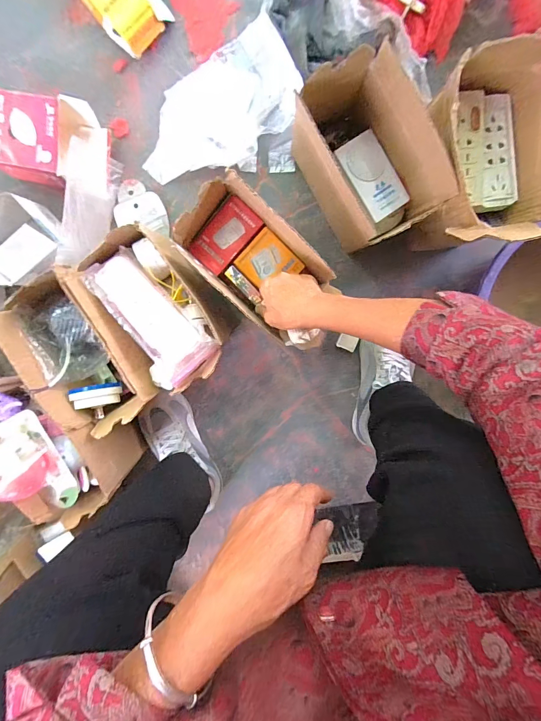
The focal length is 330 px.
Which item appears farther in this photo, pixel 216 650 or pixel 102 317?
pixel 102 317

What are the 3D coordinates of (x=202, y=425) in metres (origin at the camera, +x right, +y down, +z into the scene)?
(-0.129, 0.125, 0.630)

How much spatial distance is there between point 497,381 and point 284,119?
49.5cm

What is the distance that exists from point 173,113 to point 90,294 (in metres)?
0.32

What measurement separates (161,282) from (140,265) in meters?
0.03

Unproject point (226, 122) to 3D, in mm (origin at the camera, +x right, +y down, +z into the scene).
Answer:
(-70, -375, 519)

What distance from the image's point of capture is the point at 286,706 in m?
0.17

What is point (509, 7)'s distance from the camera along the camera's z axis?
1.657 feet

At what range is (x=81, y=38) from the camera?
534 millimetres

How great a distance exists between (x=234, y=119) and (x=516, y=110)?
15.71 inches

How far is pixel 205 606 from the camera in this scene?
0.21 m

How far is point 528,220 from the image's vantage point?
44.8 cm

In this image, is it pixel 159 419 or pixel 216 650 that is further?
pixel 159 419

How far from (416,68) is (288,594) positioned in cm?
66.2

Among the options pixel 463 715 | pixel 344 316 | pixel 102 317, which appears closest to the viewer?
pixel 463 715

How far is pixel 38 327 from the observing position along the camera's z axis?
47.5 centimetres

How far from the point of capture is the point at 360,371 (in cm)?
60.6

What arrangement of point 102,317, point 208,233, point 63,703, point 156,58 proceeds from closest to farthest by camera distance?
point 63,703 < point 102,317 < point 208,233 < point 156,58

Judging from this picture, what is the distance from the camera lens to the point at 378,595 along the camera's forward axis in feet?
0.68

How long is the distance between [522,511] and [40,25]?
0.89 metres

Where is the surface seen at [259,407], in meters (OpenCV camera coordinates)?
(-0.021, 0.092, 0.635)

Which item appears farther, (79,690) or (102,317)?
(102,317)

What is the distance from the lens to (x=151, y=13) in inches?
19.66
